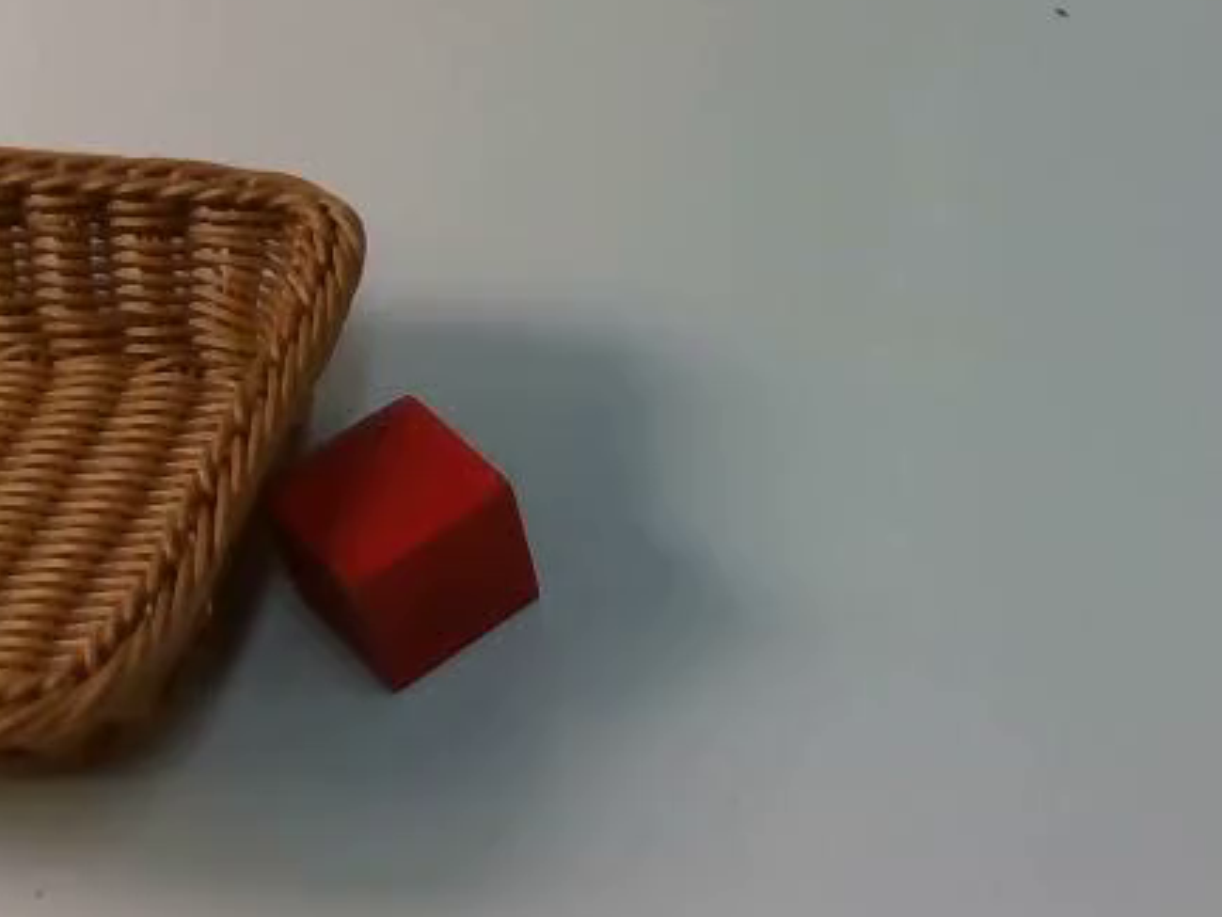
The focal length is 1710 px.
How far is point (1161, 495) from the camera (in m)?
0.51
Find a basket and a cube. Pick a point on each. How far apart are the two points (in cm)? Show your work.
Basket: pixel (117, 325), depth ≈ 54.0 cm
Cube: pixel (393, 520), depth ≈ 45.0 cm
Difference in the image plane ≈ 12.2 cm
Depth difference = 54.0 - 45.0 = 9.0 cm
Distance = √(difference in the image plane² + depth difference²) = √(12.2² + 9.0²) = 15.2 cm
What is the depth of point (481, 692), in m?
0.47
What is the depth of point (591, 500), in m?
0.52
